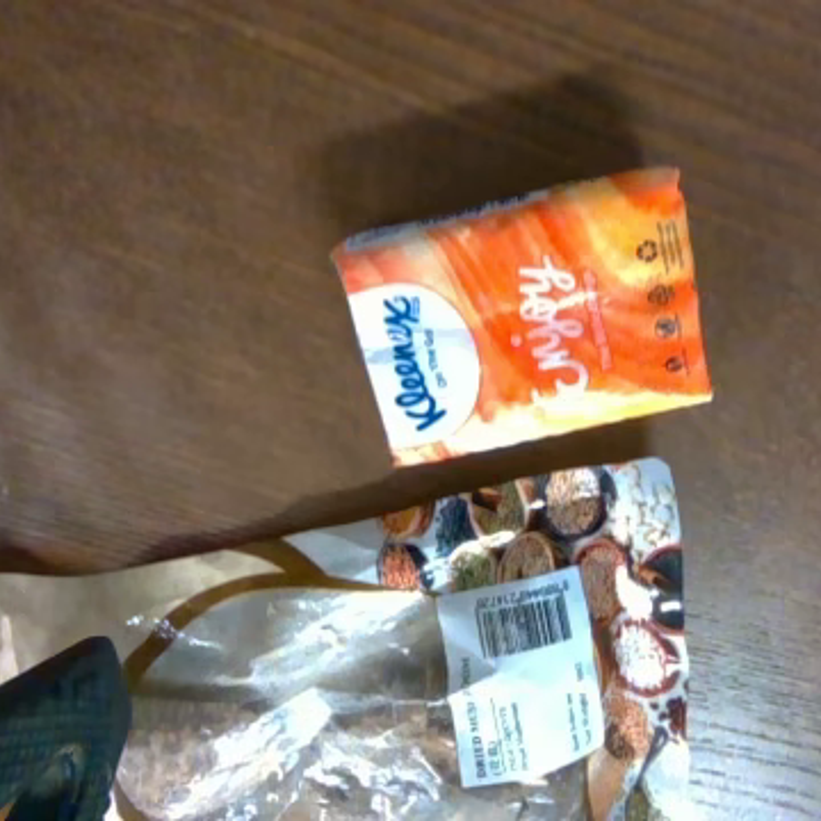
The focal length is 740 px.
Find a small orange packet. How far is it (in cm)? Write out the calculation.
Pixel: (525, 311)
Endpoints: (363, 353), (691, 281)
Span in pixels = √((691 − 363)² + (353 − 281)²) = 336 px
Physical span ≈ 7.2 cm
Depth = focal length × physical span / span in pixels = 740 × 7.2 / 336 = 15.9 cm
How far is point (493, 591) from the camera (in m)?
0.19
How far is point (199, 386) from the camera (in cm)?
19.5
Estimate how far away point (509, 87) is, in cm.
17.2
